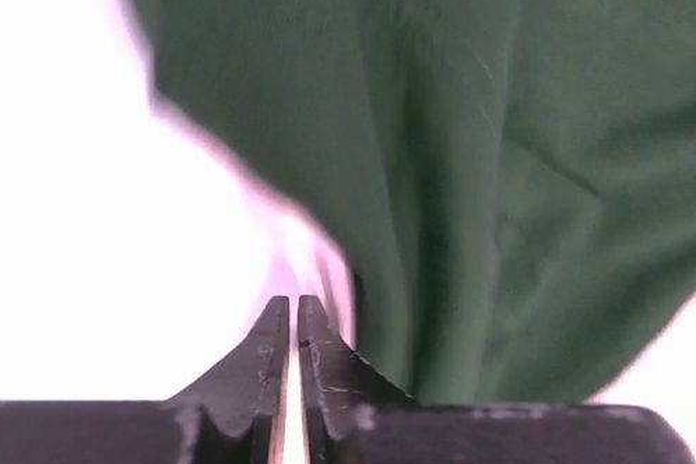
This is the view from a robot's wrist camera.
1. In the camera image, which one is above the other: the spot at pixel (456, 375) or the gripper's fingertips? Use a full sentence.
In the camera image, the gripper's fingertips are above the spot at pixel (456, 375).
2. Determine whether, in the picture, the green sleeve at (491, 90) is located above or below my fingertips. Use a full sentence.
In the picture, the green sleeve at (491, 90) is above the fingertips.
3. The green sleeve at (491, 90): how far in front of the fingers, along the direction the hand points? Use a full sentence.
Projected onto the approach axis, the distance from the fingertips to the green sleeve at (491, 90) comes to 3.4 cm.
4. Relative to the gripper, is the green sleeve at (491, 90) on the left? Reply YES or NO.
NO
